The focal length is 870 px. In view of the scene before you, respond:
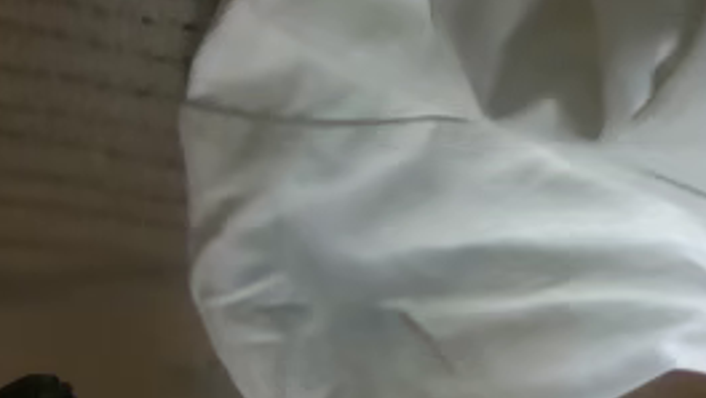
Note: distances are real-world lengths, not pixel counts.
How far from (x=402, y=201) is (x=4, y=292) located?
9.9cm

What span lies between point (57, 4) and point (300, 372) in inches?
2.81

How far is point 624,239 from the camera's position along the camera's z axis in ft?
0.439

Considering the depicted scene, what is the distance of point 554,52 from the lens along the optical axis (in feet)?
0.245

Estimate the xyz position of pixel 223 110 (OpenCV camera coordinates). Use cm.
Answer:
(-1.6, -1.2, 11.7)

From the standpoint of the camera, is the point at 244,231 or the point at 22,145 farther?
the point at 22,145

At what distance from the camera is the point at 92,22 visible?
149 mm

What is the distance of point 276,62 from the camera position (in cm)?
11.3

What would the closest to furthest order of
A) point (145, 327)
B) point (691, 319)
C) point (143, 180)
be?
point (691, 319) < point (143, 180) < point (145, 327)

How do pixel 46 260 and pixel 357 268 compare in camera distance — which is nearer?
pixel 357 268

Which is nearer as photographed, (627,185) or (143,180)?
(627,185)

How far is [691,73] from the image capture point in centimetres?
7.1

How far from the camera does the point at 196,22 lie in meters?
0.149

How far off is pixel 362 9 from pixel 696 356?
3.73 inches

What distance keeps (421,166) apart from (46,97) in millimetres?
73

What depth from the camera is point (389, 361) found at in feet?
0.449

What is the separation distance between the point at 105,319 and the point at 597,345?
102 millimetres

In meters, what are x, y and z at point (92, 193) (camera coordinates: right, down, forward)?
(-0.047, -0.002, 0.171)

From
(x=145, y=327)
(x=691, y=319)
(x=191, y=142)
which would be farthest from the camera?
(x=145, y=327)

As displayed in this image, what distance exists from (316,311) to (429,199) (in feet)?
0.077

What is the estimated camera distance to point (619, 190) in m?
0.125

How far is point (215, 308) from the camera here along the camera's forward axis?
0.424 feet

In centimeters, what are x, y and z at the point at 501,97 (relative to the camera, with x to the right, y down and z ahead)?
(1.4, -0.9, 7.7)
